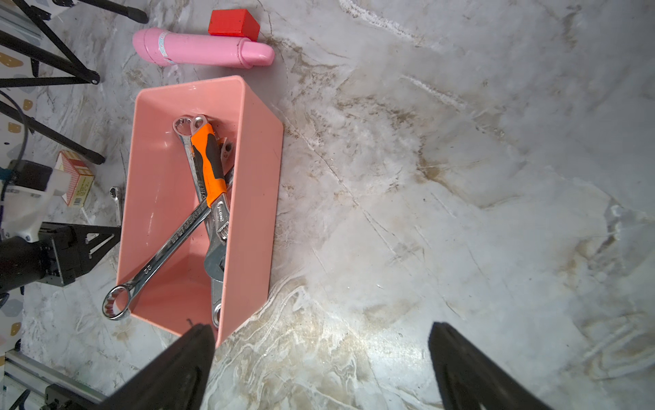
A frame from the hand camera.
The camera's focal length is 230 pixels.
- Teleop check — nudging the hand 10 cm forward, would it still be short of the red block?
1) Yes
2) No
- 1)
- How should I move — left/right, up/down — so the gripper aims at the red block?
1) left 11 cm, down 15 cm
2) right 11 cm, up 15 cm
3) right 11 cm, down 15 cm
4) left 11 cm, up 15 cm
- 4)
